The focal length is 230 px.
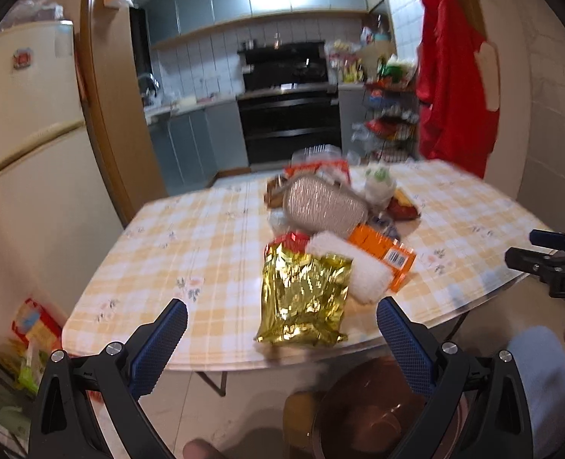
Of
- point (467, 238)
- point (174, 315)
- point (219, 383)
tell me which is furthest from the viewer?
point (219, 383)

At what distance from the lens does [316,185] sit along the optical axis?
393mm

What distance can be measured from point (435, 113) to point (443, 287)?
704 millimetres

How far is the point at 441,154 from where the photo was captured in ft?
2.460

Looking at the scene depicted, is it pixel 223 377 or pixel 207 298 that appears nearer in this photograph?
pixel 207 298

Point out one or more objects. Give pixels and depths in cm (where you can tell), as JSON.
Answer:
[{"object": "grey plastic tray", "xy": [323, 207], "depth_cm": 39.8}, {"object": "floor", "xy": [148, 401], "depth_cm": 56.8}, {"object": "fridge", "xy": [26, 132]}, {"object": "checked table", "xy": [167, 246], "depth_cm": 49.7}, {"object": "gold foil bag", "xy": [304, 298], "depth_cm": 26.9}, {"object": "red garment", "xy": [453, 74]}]

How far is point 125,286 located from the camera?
39.3 centimetres

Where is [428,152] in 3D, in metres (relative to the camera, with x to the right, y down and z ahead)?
(0.691, -0.366, 0.905)

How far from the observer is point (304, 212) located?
1.295ft

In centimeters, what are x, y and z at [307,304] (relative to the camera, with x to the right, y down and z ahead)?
(3.0, 8.8, 26.4)

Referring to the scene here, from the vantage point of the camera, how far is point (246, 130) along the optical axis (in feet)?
6.540

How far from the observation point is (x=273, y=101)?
72.27 inches

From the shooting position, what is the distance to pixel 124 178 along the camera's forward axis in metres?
0.802

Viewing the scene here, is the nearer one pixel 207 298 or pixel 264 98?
pixel 207 298

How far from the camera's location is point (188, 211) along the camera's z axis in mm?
630

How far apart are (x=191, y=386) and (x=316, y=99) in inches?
84.49

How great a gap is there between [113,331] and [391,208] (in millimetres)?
582

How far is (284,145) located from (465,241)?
6.326 ft
